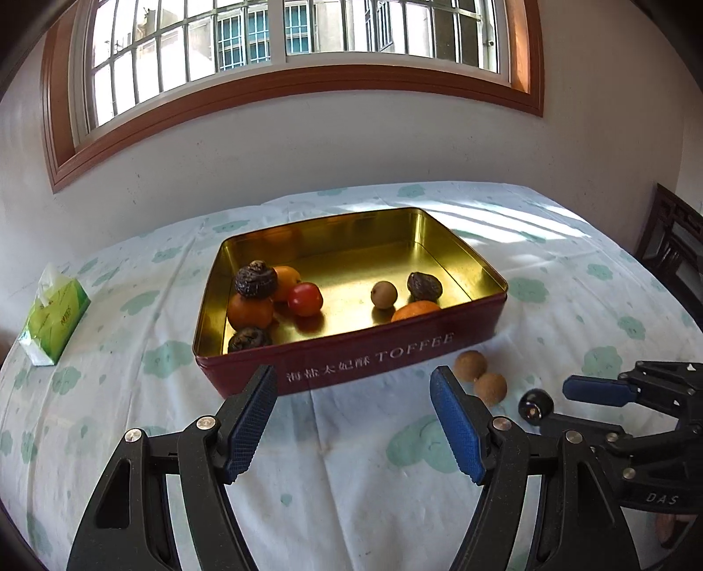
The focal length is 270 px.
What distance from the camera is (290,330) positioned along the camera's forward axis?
0.231 m

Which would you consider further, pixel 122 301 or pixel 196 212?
pixel 196 212

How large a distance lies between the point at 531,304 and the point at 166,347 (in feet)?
1.224

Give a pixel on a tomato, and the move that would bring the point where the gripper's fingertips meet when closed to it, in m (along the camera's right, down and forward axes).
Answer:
(304, 299), offset (-0.041, -0.034, 0.099)

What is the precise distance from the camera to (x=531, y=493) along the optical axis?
10.7 cm

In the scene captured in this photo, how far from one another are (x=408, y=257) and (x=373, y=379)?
16.9 centimetres

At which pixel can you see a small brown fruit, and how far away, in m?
(383, 294), 0.235 m

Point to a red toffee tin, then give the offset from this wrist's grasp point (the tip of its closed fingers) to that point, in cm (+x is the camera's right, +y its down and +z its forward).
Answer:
(374,358), offset (1.4, 0.6, 4.8)

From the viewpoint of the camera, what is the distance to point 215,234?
1.313 feet

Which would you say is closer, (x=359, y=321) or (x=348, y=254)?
(x=359, y=321)

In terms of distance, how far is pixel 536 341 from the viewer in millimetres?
200

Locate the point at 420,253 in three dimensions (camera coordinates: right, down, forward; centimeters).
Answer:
(8.2, -5.5, 32.0)

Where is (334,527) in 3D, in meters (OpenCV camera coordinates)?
(-0.011, 0.127, 0.109)

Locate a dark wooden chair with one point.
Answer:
(672, 251)

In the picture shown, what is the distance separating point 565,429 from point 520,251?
0.277 m

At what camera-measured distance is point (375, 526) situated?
0.358ft

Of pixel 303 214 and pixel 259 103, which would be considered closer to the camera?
pixel 303 214

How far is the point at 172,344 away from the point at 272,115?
20.83 inches

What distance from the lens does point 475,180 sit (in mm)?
672

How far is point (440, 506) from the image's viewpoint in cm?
11.5

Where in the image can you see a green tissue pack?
(55,314)

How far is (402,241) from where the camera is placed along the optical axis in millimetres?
335
